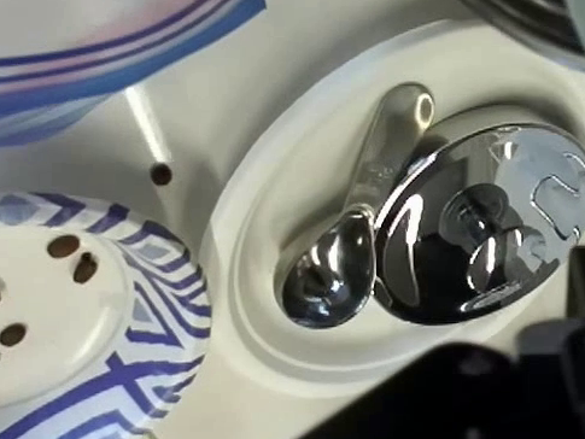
Distance between point 372,425 and point 291,21 please
I need it in meters. 0.250
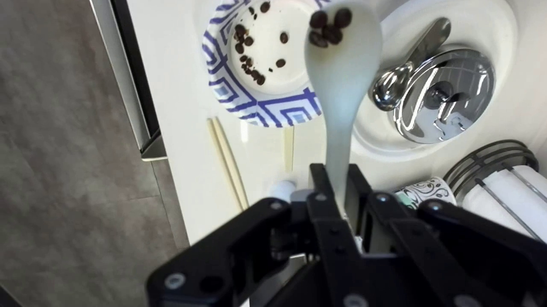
Distance between point 86,74 and point 452,199 please
I need it in meters. 1.172
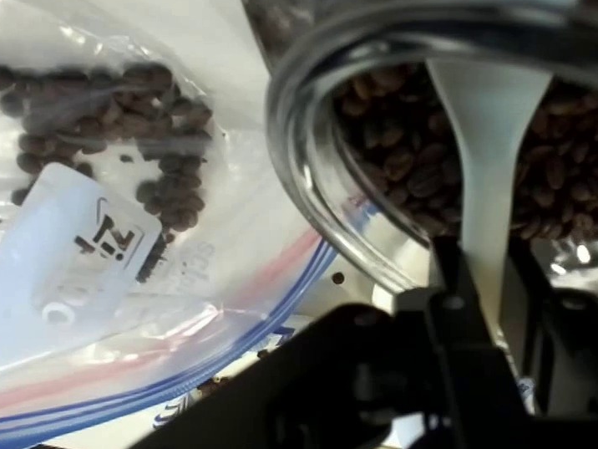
Distance between point 518,312 and point 157,206 please
I need it in meters. 0.197
